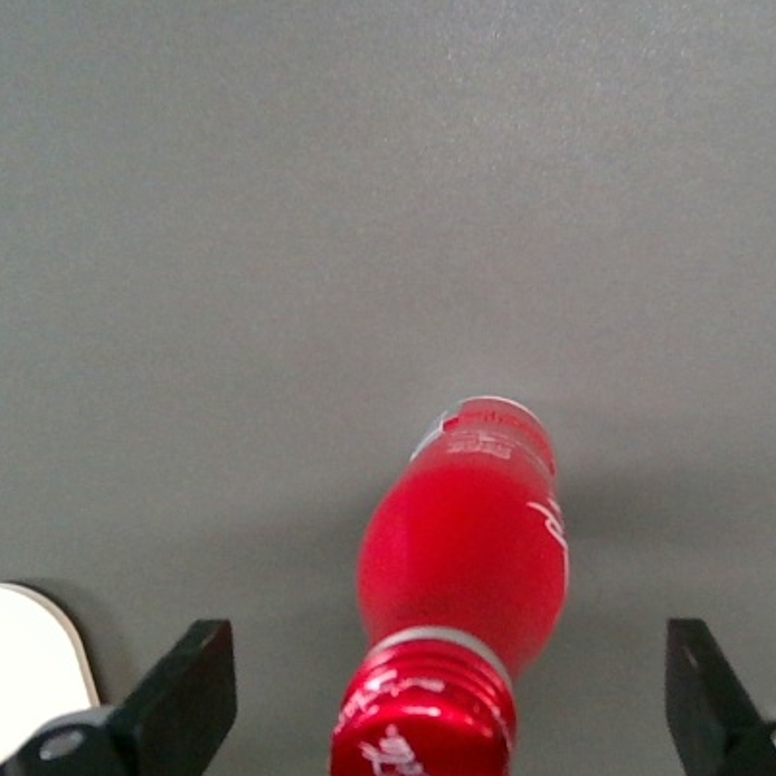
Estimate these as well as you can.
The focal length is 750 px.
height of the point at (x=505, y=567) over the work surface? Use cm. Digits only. 14
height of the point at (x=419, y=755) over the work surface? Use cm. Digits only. 18
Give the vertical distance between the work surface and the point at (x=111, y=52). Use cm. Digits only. 0
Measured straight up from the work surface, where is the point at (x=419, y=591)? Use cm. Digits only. 15
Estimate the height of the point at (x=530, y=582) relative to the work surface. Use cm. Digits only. 13
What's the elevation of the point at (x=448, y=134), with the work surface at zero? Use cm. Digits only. 0
